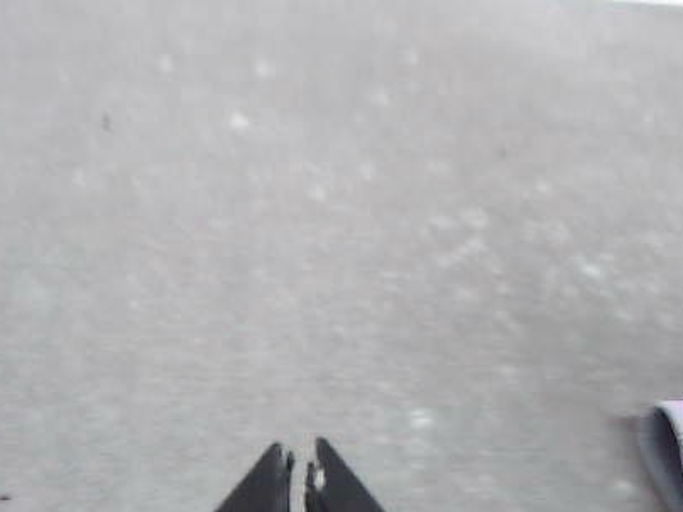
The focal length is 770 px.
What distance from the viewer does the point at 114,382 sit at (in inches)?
11.48

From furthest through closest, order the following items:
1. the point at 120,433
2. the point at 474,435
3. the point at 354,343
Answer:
the point at 354,343 → the point at 474,435 → the point at 120,433

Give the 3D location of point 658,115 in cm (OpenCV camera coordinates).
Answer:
(21.9, -9.7, 55.3)

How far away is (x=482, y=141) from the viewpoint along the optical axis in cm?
48.8

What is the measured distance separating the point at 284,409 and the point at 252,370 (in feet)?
0.076

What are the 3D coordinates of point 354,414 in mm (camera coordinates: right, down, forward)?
(5, 62, 298)

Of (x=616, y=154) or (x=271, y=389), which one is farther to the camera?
(x=616, y=154)

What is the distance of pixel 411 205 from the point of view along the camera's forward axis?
42.1 centimetres

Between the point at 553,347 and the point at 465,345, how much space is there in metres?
0.040

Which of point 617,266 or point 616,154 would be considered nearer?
point 617,266

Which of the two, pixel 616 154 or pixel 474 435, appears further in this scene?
pixel 616 154

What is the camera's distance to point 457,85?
54.7 cm

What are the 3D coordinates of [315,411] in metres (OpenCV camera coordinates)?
(-0.010, 0.061, 0.296)

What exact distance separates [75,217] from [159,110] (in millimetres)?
119

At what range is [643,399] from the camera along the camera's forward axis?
12.96 inches

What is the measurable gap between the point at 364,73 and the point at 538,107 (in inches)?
4.76

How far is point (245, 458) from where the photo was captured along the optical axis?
0.273 m

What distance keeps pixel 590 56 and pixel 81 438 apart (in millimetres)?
503

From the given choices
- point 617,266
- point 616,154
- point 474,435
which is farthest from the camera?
point 616,154

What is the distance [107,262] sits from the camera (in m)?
0.346

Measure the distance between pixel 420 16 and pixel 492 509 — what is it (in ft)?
1.533

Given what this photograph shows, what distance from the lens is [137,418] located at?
11.05 inches

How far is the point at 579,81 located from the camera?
58.0 cm
